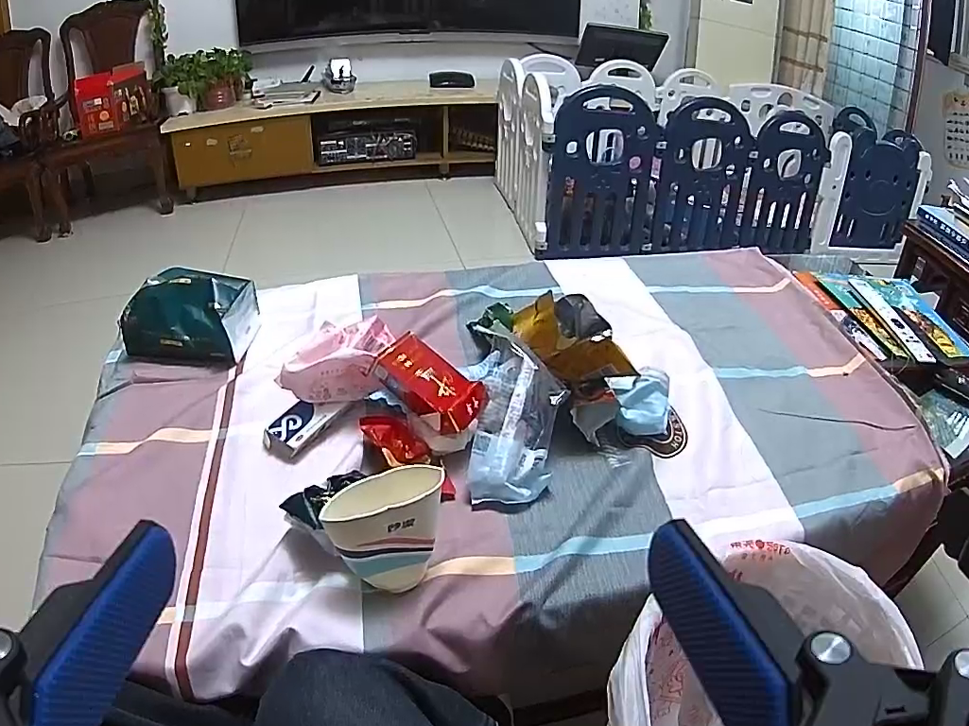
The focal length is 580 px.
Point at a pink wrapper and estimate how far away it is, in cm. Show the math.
Position in the image: (330, 367)
Opposite edges: (332, 324), (340, 401)
Apparent size = sqrt((340 - 332)^2 + (401 - 324)^2) = 77 px
Physical size ≈ 7.5 cm
Depth = focal length * physical size / apparent size = 580 * 7.5 / 77 = 56.5 cm
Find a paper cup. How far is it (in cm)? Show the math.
Position in the image: (383, 521)
Opposite edges: (320, 515), (435, 531)
Apparent size = sqrt((435 - 320)^2 + (531 - 515)^2) = 116 px
Physical size ≈ 8.3 cm
Depth = focal length * physical size / apparent size = 580 * 8.3 / 116 = 41.5 cm
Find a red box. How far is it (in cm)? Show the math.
Position in the image: (409, 367)
Opposite edges: (384, 352), (475, 418)
Apparent size = sqrt((475 - 384)^2 + (418 - 352)^2) = 112 px
Physical size ≈ 10.1 cm
Depth = focal length * physical size / apparent size = 580 * 10.1 / 112 = 52.3 cm
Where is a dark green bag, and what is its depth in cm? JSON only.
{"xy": [183, 312], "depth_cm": 64.0}
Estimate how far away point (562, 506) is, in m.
0.482
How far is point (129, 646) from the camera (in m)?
0.090
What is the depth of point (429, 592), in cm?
41.2
